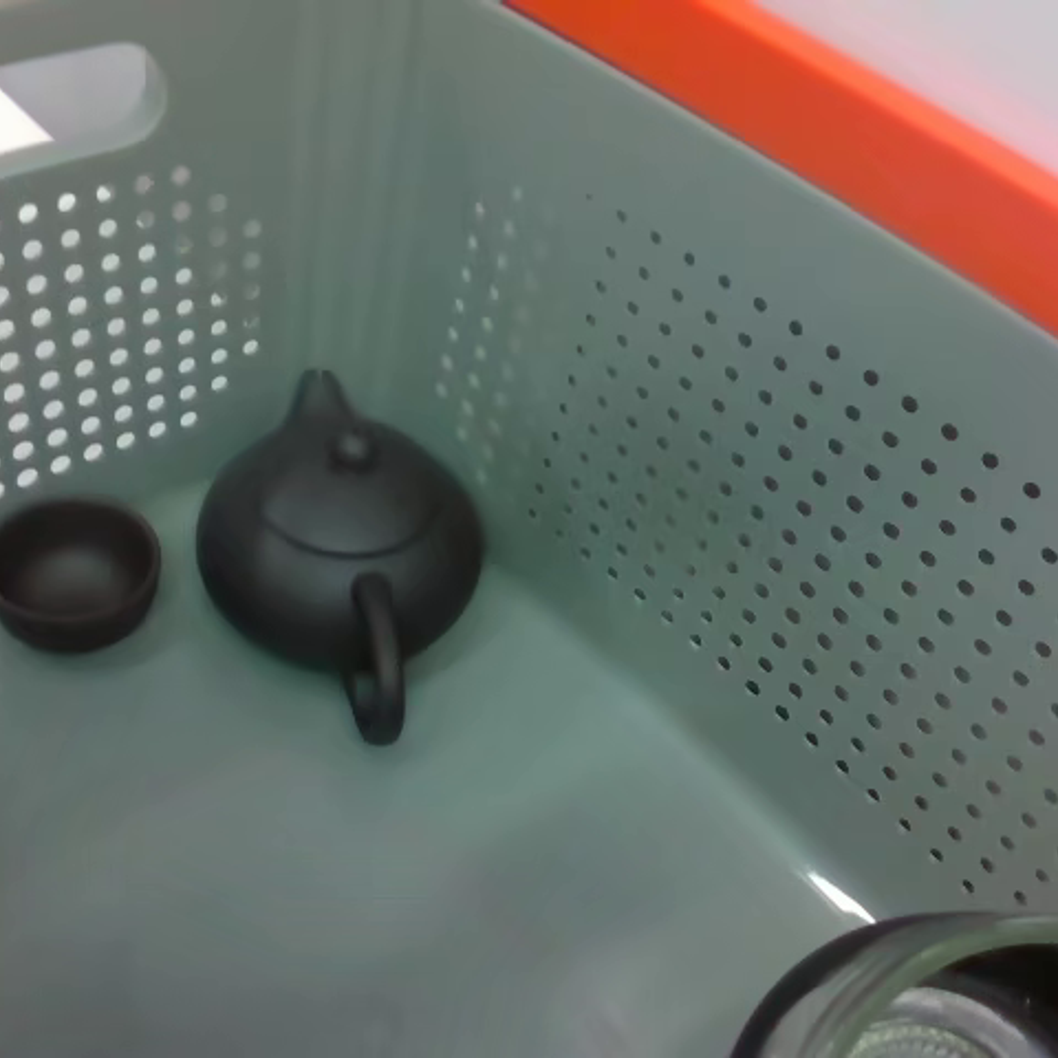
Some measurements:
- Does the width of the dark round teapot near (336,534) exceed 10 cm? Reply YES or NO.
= NO.
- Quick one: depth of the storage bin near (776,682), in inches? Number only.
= 13.8
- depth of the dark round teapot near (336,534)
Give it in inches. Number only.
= 14.1
